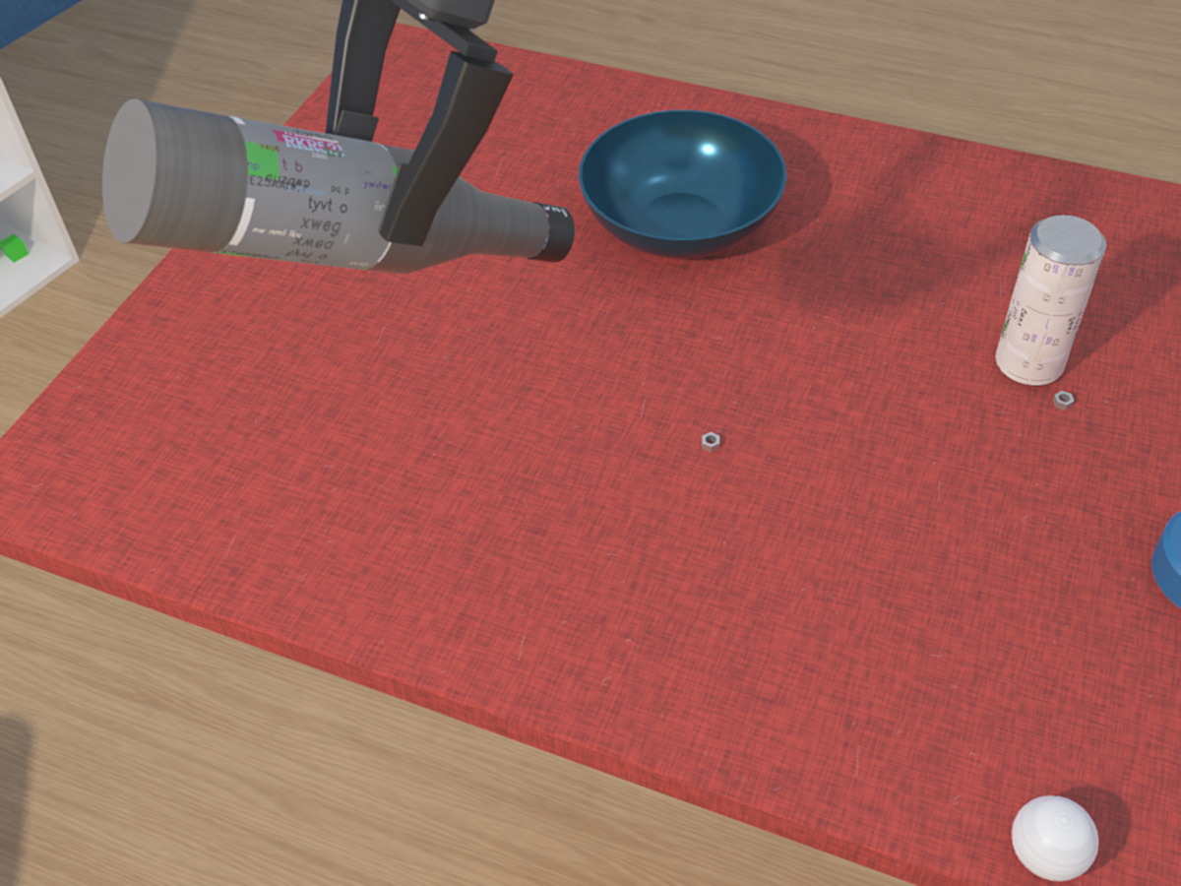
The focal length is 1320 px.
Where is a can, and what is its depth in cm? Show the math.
Location: (1049, 298)
Edges: (1020, 382), (1076, 217)
Size in pixels = sqrt((1076 - 1020)**2 + (382 - 217)**2) = 174 px
Physical size ~ 13.7 cm
Distance from the camera = focal length * physical size / size in pixels = 1320 * 13.7 / 174 = 103.9 cm
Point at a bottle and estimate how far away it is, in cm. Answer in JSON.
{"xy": [295, 196], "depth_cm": 57.4}
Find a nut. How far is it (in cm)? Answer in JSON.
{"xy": [711, 438], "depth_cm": 101.1}
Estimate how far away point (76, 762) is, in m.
1.89
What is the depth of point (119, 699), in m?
1.95
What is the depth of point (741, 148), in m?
1.19
